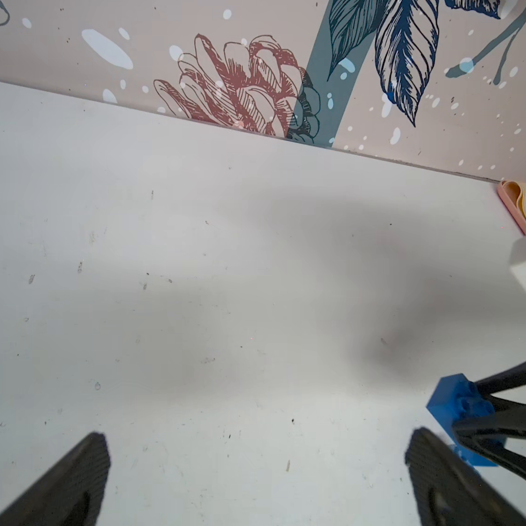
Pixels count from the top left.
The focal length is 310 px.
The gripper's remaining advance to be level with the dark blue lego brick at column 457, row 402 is 2.9 inches.
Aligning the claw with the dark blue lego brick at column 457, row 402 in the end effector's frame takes 4.9 inches right and 2.7 inches down.
